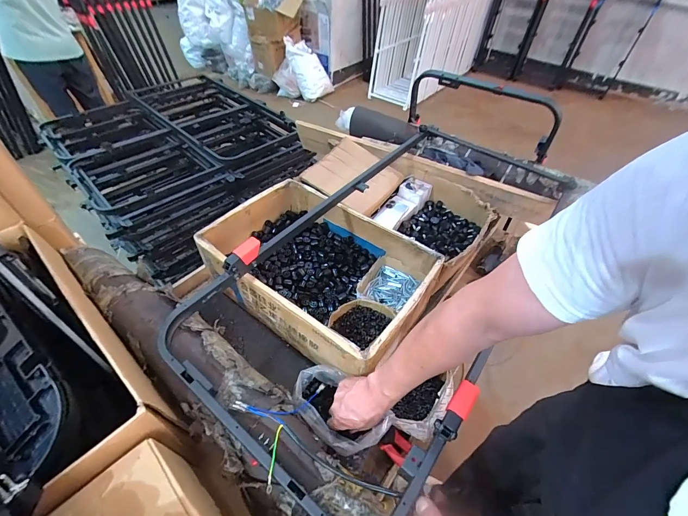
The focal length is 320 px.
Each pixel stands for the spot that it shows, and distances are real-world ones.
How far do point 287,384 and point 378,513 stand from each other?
41.2cm

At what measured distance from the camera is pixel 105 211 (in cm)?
130.0

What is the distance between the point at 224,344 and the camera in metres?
0.60

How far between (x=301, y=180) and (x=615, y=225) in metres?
0.89

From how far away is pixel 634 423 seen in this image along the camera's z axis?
27.2 cm

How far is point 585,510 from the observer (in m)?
0.30

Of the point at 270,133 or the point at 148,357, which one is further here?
the point at 270,133

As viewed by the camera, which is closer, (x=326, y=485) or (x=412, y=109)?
(x=326, y=485)

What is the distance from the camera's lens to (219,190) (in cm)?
152.7

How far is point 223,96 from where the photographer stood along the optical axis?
228.4cm

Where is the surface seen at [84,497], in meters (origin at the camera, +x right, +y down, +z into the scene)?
(-0.308, 0.284, 0.384)

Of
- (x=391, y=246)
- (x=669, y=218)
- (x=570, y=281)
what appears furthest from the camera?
(x=391, y=246)

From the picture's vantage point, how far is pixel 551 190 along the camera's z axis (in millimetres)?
958

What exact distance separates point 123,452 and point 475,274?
94.0cm

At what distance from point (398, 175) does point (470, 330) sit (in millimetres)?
781

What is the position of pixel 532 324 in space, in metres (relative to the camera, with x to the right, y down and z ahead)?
(0.211, 0.074, 0.362)

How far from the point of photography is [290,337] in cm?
74.5

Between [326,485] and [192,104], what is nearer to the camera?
[326,485]

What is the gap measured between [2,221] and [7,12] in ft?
7.04

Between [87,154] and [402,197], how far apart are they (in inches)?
59.63

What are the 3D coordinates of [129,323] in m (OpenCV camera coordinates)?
(-0.404, 0.123, 0.608)

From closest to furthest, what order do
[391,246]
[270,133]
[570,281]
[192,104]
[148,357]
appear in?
[570,281], [148,357], [391,246], [270,133], [192,104]

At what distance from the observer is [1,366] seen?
44.9 cm
